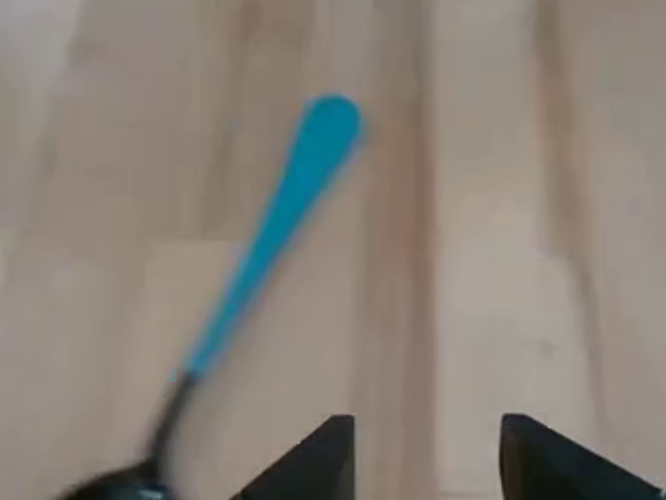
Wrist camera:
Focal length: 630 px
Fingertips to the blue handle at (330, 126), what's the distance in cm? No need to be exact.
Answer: about 14cm
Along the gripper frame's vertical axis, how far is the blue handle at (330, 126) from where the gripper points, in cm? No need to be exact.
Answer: 4cm up
